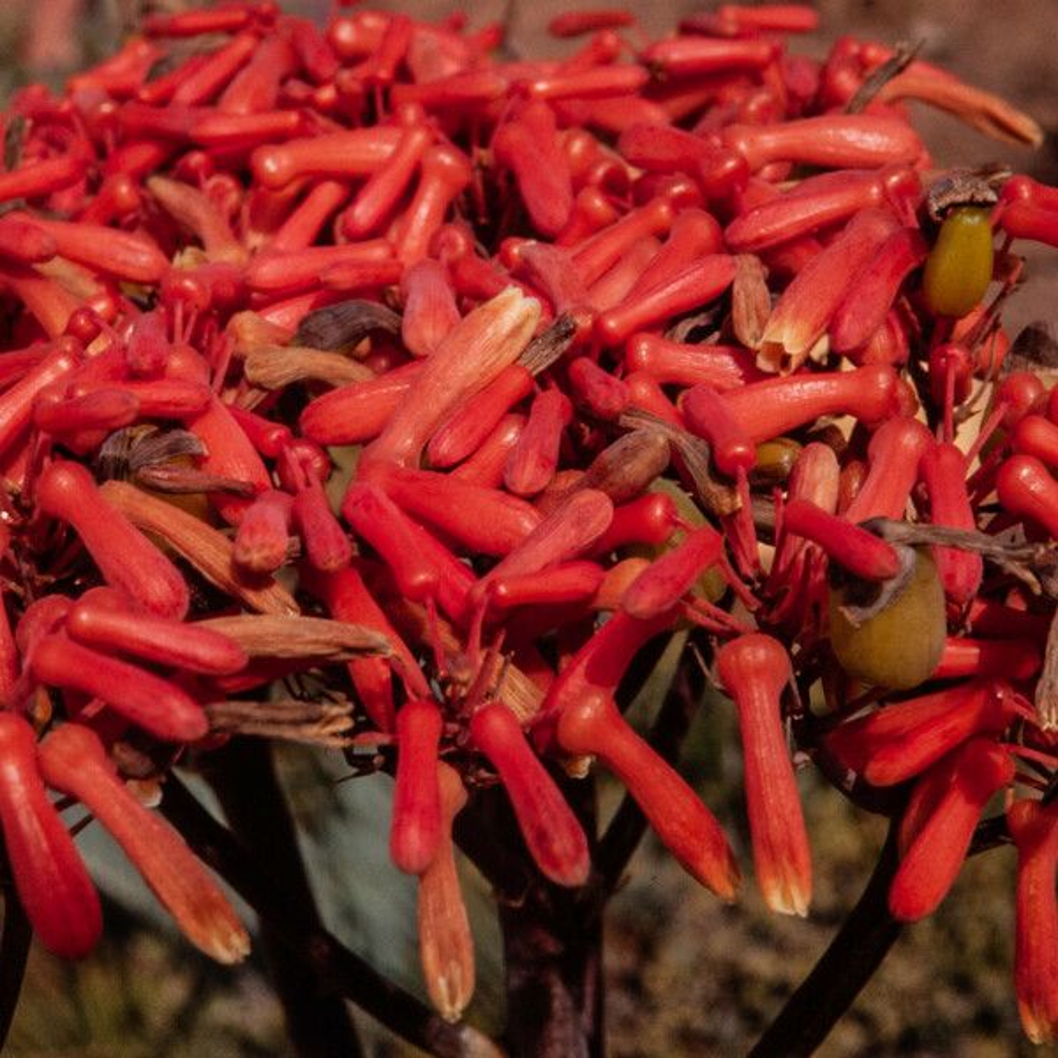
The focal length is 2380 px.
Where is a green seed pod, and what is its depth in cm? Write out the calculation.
Position in the image: (893, 632)
Edge pixels: (849, 674), (940, 586)
Apparent size = sqrt((940 - 849)^2 + (674 - 586)^2) = 127 px
Real size ≈ 1.4 cm
Distance = focal length * real size / apparent size = 2380 * 1.4 / 127 = 26.2 cm
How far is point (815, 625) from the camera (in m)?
0.28
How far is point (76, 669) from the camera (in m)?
0.26
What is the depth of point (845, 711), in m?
0.28
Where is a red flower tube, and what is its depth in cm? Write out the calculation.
Position in the image: (769, 767)
Edge pixels: (748, 637), (790, 912)
Apparent size = sqrt((790 - 748)^2 + (912 - 637)^2) = 278 px
Real size ≈ 3.1 cm
Distance = focal length * real size / apparent size = 2380 * 3.1 / 278 = 26.5 cm
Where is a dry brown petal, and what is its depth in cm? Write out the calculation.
Position in the image: (198, 547)
Edge pixels: (104, 482), (297, 612)
Apparent size = sqrt((297 - 104)^2 + (612 - 482)^2) = 233 px
Real size ≈ 2.8 cm
Distance = focal length * real size / apparent size = 2380 * 2.8 / 233 = 28.6 cm
